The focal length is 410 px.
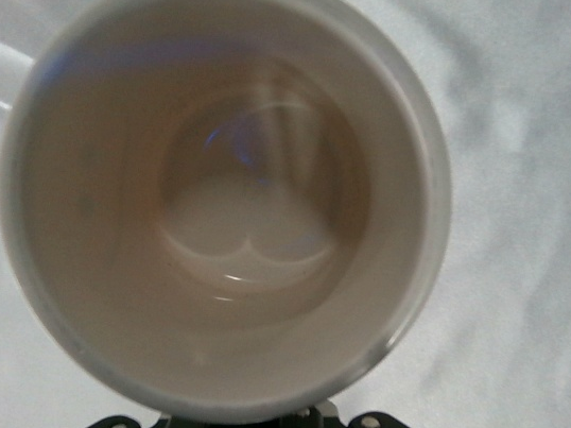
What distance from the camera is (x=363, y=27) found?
182 mm

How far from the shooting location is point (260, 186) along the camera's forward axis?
0.550ft

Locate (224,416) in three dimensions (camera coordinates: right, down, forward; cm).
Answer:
(-1.3, 4.3, 8.6)

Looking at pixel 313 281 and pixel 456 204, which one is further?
pixel 456 204

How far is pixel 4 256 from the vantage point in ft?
0.695

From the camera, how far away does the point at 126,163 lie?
132 millimetres

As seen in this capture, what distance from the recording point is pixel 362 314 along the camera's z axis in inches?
3.89

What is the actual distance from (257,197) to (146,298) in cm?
6.7

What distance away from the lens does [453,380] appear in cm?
21.2

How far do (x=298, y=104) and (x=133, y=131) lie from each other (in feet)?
0.212

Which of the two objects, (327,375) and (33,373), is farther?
(33,373)

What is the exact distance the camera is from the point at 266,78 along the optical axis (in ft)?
0.490

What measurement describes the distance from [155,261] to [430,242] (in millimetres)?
119

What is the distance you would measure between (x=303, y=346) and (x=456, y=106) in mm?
150

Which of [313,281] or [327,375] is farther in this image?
[313,281]

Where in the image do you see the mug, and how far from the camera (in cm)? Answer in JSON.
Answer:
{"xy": [227, 195], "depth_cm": 16.7}

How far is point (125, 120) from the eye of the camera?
0.121 metres

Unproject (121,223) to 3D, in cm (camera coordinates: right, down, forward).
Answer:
(-5.0, 0.3, 12.6)
